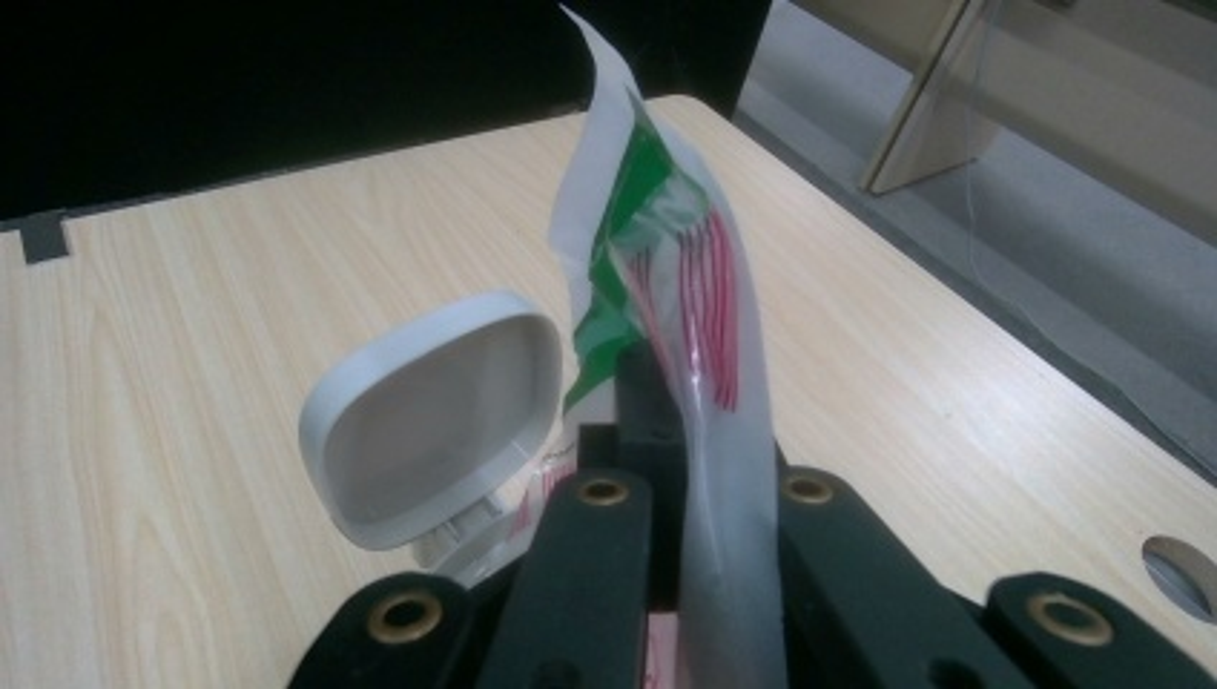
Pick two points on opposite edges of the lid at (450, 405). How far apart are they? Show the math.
Real size ≈ 7.4 cm
Edge pixels: (314, 487), (558, 341)
Size in the image = √((558 − 314)² + (487 − 341)²) = 284 px
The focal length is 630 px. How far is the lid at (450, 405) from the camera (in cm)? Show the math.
Depth = focal length × real size ÷ size in the image = 630 × 7.4 ÷ 284 = 16.4 cm
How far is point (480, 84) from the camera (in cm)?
75.3
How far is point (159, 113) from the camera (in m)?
0.590
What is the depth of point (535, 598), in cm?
5.6
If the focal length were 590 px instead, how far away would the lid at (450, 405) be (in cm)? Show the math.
Depth = focal length × real size ÷ size in the image = 590 × 7.4 ÷ 284 = 15.4 cm
